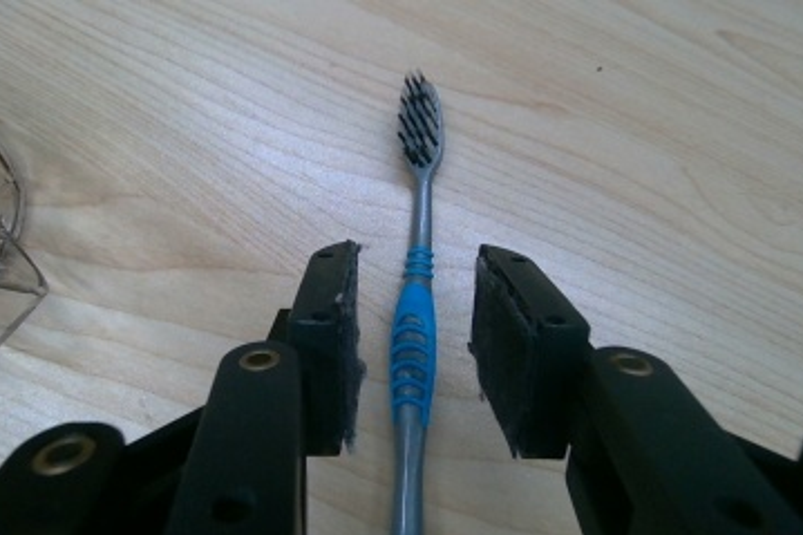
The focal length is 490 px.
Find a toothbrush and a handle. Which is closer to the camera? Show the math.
Toothbrush: at (421, 119), depth ≈ 15.7 cm
Handle: at (412, 330), depth ≈ 13.3 cm
Depths: 13.3 < 15.7
Answer: handle
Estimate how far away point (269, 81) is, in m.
0.165
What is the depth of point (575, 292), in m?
0.152
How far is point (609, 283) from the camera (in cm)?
15.3
